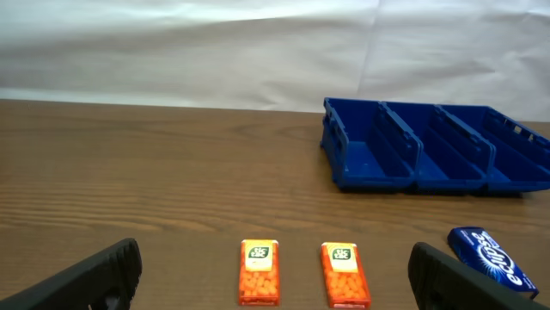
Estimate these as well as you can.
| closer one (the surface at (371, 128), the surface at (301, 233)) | The surface at (301, 233) |
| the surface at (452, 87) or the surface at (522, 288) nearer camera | The surface at (522, 288) |
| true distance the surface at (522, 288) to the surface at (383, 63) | 42.5 centimeters |
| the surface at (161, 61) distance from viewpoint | 53.6 centimeters |
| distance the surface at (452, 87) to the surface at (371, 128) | 25.2 centimeters |
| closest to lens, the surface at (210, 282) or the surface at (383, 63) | The surface at (210, 282) |
